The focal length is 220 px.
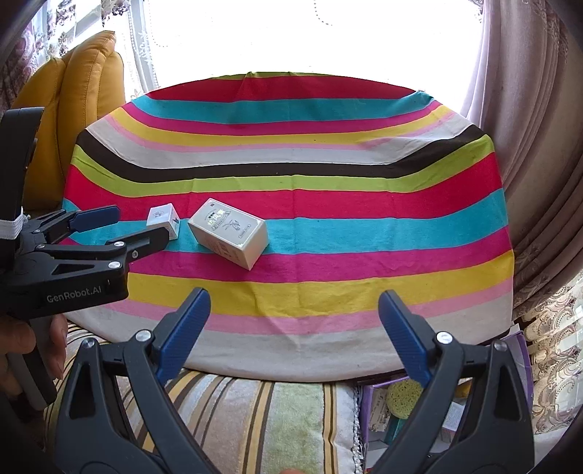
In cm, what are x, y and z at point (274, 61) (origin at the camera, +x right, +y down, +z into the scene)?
(-5.6, -44.5, 48.7)

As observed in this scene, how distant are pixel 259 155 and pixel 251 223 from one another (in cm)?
24.0

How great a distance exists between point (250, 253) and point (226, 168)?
23.7 centimetres

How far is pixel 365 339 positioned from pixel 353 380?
52 mm

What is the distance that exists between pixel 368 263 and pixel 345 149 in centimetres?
29.1

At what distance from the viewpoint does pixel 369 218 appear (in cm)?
34.5

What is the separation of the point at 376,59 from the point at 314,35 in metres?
0.175

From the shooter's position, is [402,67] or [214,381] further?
[402,67]

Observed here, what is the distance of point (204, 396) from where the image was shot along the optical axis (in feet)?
0.501

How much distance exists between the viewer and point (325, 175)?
41.4cm

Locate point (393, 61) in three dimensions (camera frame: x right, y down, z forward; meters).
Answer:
(0.269, -0.449, 0.445)

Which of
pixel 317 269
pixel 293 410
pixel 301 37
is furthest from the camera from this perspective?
pixel 301 37

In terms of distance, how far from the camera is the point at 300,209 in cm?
35.5

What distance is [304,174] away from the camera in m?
0.415

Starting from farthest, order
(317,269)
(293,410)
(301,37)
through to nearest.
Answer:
(301,37) > (317,269) > (293,410)

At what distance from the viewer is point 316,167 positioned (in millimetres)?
431

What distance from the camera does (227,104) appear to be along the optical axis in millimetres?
511

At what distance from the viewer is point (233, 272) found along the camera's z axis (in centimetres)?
28.3

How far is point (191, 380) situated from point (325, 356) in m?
0.148

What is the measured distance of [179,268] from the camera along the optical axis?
284 millimetres

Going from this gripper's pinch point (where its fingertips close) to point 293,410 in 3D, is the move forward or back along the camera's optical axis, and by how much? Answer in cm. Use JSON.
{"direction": "forward", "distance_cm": 2.6}

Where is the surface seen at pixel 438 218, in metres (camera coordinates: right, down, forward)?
(0.257, -0.015, 0.342)

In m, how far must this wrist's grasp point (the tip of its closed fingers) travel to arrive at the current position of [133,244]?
0.107

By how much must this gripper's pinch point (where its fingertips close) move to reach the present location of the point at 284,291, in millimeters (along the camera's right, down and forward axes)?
(-14, 43, 139)

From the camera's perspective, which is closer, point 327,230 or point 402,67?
point 327,230

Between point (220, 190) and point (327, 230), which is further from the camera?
point (220, 190)

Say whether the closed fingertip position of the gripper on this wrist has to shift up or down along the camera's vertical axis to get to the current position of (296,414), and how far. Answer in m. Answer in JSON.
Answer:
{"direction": "down", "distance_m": 0.132}
